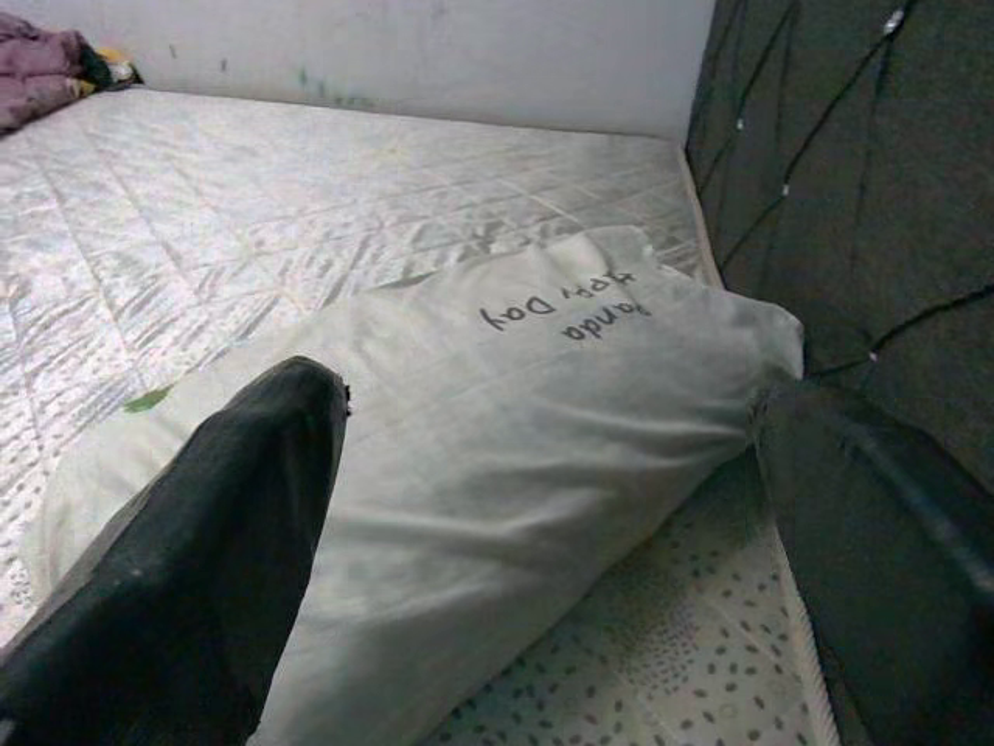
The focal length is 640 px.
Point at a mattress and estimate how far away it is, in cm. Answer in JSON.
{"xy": [177, 226], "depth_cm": 95.4}
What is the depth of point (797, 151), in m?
0.642
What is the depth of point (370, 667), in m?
0.321
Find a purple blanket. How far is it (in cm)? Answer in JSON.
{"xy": [50, 61], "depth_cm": 137.2}
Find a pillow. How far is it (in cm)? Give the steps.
Position in the image: (547, 397)
Edges: (304, 323), (558, 617)
Size in the image = √((558 - 304)² + (617 - 323)²) = 389 px
Real size ≈ 29.3 cm
Depth = focal length × real size / size in the image = 640 × 29.3 / 389 = 48.2 cm
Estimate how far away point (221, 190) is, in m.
1.062
